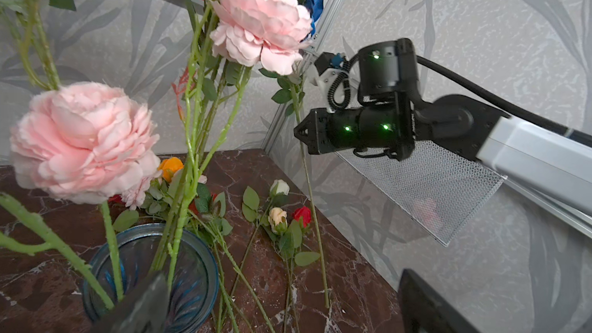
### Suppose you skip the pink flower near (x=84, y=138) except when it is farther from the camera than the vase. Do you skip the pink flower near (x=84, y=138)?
Yes

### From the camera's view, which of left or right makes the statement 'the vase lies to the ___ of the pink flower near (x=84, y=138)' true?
Right

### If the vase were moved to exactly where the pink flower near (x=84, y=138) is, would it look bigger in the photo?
Yes

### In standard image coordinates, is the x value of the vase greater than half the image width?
No

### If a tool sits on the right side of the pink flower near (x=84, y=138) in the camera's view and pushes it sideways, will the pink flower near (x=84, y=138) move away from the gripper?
Yes

